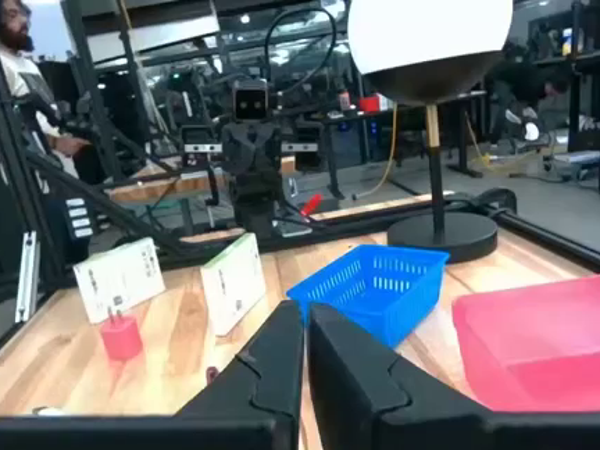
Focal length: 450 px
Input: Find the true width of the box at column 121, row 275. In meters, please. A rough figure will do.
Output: approximately 0.12 m
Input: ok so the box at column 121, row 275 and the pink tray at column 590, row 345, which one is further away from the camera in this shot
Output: the box
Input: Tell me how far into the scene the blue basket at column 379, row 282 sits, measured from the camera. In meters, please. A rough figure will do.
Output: approximately 0.54 m
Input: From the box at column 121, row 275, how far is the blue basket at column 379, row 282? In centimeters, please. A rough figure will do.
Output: approximately 34 cm
